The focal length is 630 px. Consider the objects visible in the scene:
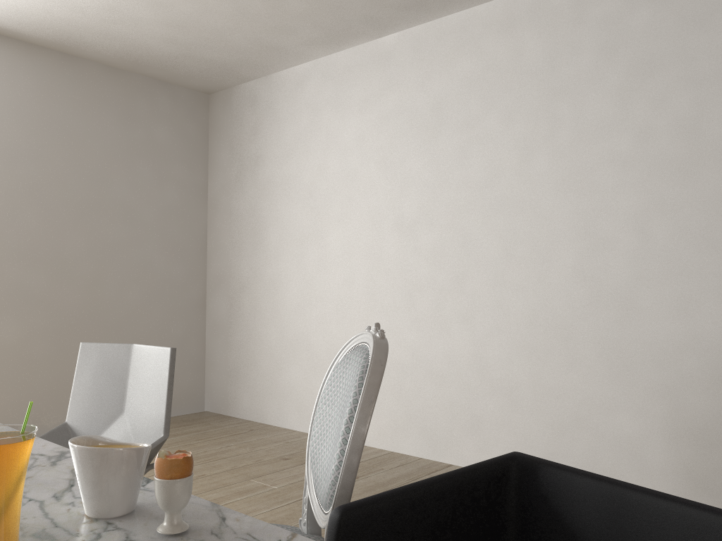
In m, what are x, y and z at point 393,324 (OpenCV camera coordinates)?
(0.18, 0.30, 3.52)

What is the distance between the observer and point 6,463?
0.64 meters

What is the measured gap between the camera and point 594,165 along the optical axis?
2.81 metres

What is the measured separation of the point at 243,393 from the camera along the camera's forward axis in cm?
436

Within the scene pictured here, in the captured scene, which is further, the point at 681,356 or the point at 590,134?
the point at 590,134

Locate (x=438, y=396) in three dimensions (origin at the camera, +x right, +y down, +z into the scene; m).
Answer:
(0.41, 0.67, 3.31)

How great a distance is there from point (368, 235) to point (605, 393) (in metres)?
1.56

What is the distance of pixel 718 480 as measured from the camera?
2.45 meters

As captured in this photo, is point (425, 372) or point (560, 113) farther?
point (425, 372)

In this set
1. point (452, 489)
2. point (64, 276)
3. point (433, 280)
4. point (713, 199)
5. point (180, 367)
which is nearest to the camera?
point (452, 489)

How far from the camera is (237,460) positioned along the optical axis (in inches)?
130

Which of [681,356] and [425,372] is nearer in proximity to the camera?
[681,356]

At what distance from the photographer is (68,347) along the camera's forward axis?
12.8 ft

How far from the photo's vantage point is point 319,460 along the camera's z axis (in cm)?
128

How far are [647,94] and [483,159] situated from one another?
2.65 ft

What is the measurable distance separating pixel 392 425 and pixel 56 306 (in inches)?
85.6

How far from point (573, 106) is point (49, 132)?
3038 millimetres

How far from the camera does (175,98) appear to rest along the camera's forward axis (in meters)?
4.50

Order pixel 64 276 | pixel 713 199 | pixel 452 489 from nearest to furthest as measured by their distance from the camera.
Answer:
pixel 452 489, pixel 713 199, pixel 64 276

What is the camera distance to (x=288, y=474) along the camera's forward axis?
3.05 metres

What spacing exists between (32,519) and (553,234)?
252cm

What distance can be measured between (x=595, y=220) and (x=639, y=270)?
0.96ft

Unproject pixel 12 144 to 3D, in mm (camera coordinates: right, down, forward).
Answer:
(-2044, -738, 3666)
